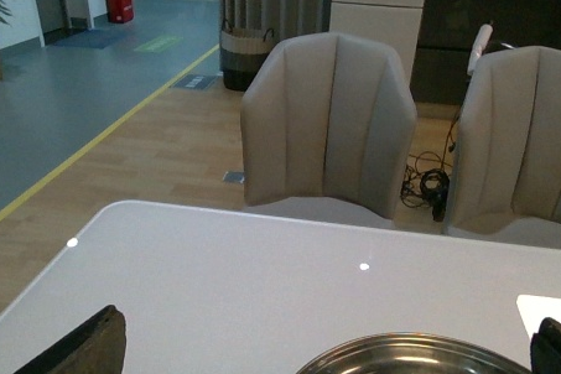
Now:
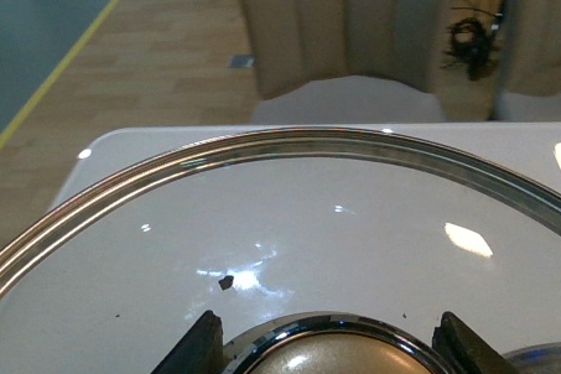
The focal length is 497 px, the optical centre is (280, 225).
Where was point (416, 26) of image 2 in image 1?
[381, 164]
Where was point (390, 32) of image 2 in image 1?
[360, 166]
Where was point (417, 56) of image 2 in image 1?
[381, 187]
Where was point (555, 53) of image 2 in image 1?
[493, 201]
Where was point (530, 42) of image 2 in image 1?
[472, 189]
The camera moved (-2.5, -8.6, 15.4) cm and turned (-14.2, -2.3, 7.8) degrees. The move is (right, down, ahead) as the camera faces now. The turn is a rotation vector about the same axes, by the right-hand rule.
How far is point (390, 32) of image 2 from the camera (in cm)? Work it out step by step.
In image 1: (360, 166)
Lens distortion: small
Corrected for the turn = (360, 166) rotated by (14.2, 2.3, -7.8) degrees = (368, 21)
Disparity in x = 368 - 390 = -22 px
Pixels from centre = 368 - 280 = 88 px
Depth = (focal length × move right - pixels from centre × move ahead) / disparity = (497 × (-2.5) - 88 × 15.4) / (-22) = (-1242.5 - 1355.2) / (-22) = -2597.7 / (-22) = 118.1 cm
